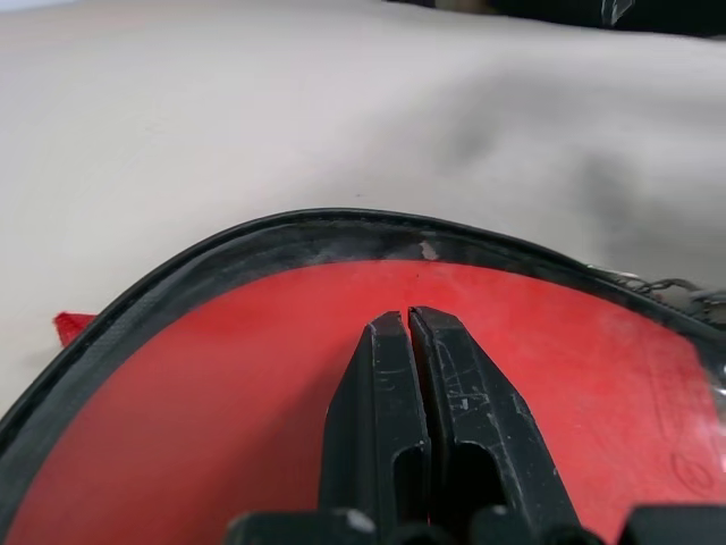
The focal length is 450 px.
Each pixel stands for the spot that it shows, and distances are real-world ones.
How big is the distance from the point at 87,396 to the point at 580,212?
18.8 centimetres

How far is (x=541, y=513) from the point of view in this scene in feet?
0.173

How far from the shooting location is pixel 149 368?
0.334 ft

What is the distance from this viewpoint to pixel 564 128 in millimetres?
255

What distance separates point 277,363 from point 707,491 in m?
0.099

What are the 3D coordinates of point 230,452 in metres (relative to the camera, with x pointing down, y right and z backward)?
(0.037, -0.027, -0.093)

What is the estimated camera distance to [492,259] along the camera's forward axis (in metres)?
0.138

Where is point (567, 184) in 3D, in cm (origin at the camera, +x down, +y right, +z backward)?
(-4.3, 9.7, -20.7)

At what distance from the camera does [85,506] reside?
8.5 centimetres

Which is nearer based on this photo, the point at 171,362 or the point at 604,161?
the point at 171,362

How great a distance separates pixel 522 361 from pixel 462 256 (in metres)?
0.038

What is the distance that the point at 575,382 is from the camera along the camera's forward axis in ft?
0.370

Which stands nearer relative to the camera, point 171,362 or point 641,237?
point 171,362

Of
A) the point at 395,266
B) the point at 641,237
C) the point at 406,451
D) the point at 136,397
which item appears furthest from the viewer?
the point at 641,237

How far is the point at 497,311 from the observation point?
0.125 m

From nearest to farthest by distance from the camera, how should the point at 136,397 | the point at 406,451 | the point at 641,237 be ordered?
the point at 406,451, the point at 136,397, the point at 641,237

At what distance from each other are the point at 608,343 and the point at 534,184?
0.106m

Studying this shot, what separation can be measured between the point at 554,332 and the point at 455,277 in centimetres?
3.1

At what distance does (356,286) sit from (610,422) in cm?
7.3

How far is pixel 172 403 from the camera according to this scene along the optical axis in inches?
3.86

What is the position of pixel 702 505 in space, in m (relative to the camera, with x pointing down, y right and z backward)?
(0.023, 0.034, -0.043)

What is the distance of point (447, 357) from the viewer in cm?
7.3
